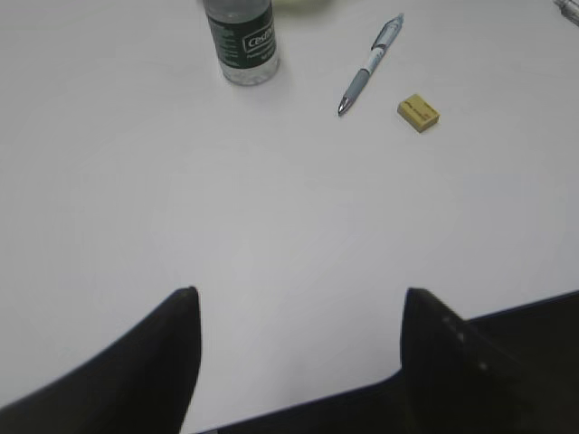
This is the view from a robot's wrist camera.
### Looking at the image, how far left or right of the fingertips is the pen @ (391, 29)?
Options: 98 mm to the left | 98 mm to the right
98 mm to the right

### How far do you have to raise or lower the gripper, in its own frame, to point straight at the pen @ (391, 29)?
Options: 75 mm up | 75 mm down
75 mm up

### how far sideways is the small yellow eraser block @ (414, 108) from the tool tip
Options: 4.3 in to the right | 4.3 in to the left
4.3 in to the right

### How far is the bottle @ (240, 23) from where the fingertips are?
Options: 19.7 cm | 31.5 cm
31.5 cm

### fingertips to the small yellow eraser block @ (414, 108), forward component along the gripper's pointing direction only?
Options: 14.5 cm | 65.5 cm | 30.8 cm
30.8 cm

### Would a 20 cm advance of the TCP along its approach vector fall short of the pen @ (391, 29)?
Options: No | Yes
Yes

